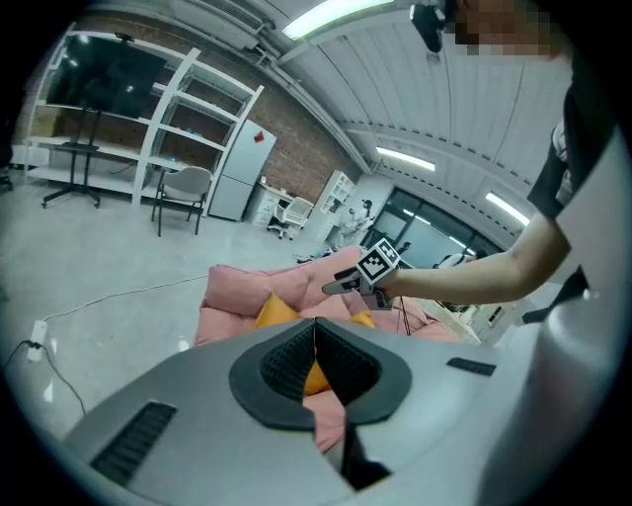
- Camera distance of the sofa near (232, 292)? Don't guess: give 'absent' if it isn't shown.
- 1.6 ft
